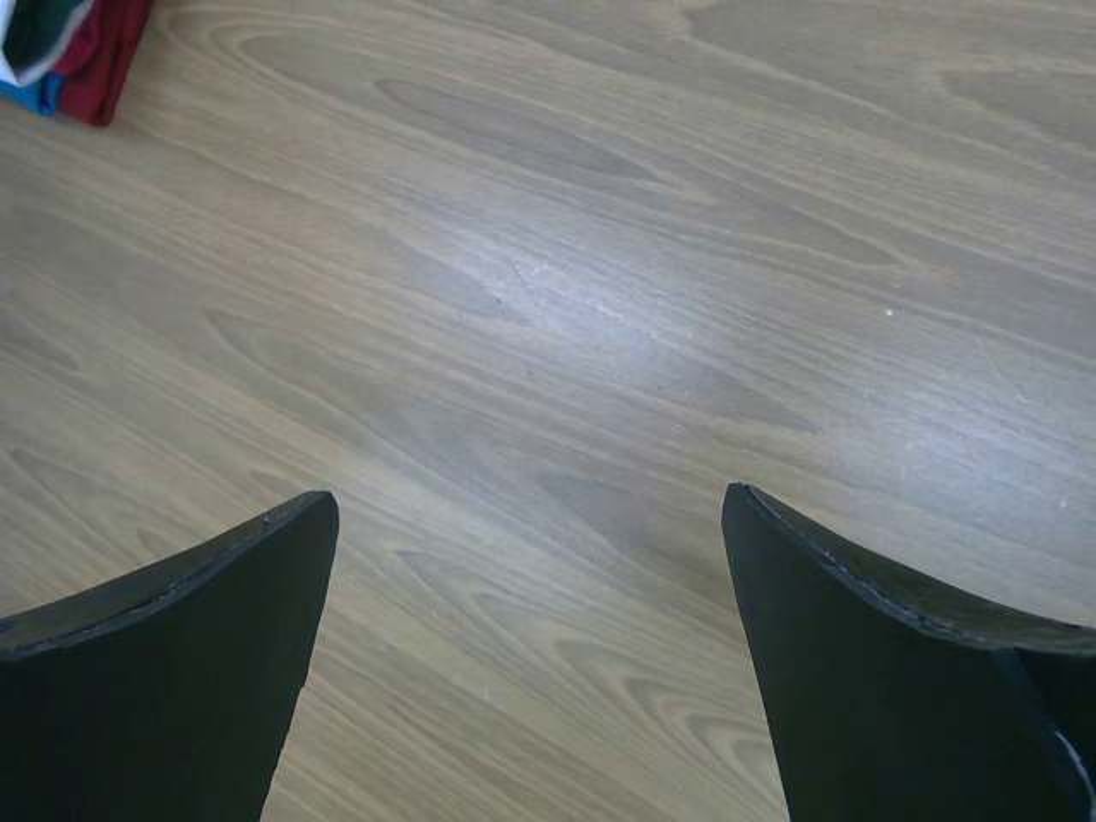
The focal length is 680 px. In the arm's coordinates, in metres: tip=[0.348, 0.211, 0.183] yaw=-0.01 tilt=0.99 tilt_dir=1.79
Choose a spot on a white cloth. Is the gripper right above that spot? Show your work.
White cloth: pixel (31, 72)
Where the gripper would land: (659, 486)
Error right in the image: about -0.324 m
Error up in the image: about 0.225 m
Image right, in the arm's axes = (cos(yaw), sin(yaw)) = (cos(-0.01), sin(-0.01)) = (1.000, -0.010)
Image up, in the arm's axes = (-sin(yaw), cos(yaw)) = (0.010, 1.000)
Move = error right * image right + error up * image up = -0.324 * (1.000, -0.010) + 0.225 * (0.010, 1.000) = (-0.322, 0.228) m
New position = tip + move = (0.348, 0.211) + (-0.322, 0.228) = (0.026, 0.439) m
Length of the move = sqrt((-0.322)^2 + 0.228^2) = 0.395 m
Lined up (within 0.02 m)? 0.395 >= 0.02, so no
